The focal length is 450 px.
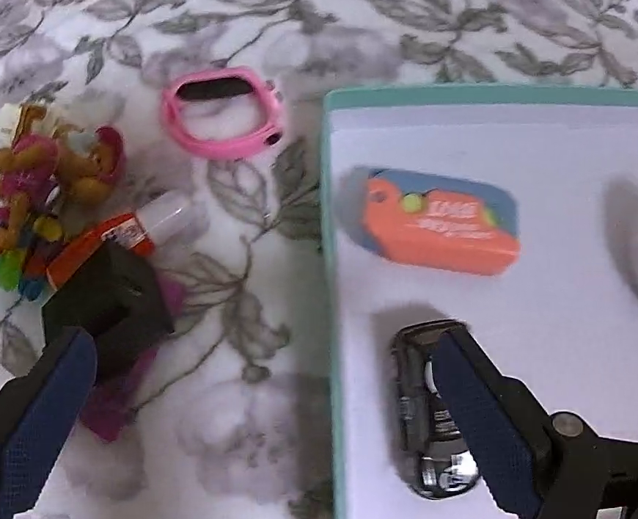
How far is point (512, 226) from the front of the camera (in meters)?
0.181

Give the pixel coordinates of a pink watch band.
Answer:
(222, 115)

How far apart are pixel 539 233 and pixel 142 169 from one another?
20.4 centimetres

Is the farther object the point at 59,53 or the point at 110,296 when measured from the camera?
the point at 59,53

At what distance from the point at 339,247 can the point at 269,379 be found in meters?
0.065

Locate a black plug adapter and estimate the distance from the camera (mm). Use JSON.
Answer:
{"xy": [116, 298], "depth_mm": 152}

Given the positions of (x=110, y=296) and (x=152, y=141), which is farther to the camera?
(x=152, y=141)

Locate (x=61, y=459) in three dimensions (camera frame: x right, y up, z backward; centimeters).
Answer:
(-11.5, -9.8, -17.1)

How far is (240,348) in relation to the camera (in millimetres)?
190

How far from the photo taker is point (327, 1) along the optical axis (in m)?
0.255

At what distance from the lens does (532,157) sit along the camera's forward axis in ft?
0.707

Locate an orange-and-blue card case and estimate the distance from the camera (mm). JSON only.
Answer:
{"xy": [438, 228], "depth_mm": 181}

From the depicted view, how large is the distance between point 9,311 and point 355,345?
0.174 m

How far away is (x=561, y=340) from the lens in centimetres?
18.6

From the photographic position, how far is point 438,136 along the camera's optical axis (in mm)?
218

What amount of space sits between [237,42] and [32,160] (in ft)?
0.463

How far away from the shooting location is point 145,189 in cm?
21.4

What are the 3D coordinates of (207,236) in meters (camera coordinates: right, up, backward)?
(-0.052, 0.011, -0.207)

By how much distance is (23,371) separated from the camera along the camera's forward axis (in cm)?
18.3

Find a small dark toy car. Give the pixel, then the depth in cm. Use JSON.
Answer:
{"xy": [430, 437], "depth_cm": 15.2}

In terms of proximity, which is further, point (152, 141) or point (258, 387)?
point (152, 141)
